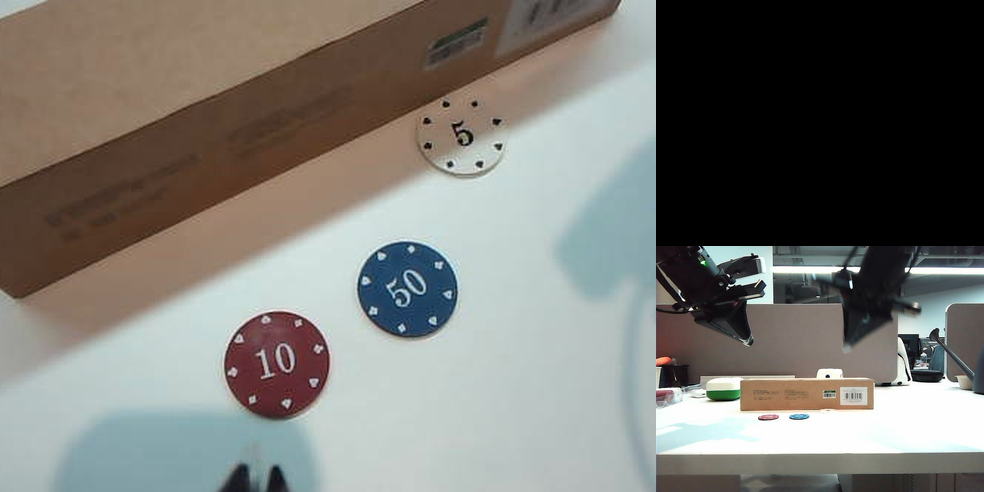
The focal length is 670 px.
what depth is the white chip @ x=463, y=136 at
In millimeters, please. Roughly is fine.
286

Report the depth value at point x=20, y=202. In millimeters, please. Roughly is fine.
210

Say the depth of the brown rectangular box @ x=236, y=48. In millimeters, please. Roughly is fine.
222

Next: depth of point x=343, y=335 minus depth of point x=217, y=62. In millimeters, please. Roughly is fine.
34

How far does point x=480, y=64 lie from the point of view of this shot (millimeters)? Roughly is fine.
288

